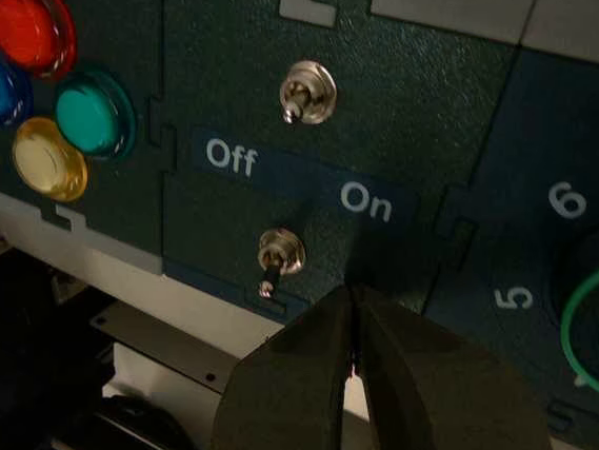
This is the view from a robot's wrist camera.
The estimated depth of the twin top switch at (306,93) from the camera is 12 centimeters.
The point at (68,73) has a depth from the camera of 16 centimeters.
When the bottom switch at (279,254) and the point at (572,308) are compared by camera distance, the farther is the bottom switch at (279,254).
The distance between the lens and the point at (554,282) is 12 centimeters.
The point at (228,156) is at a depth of 15 centimeters.
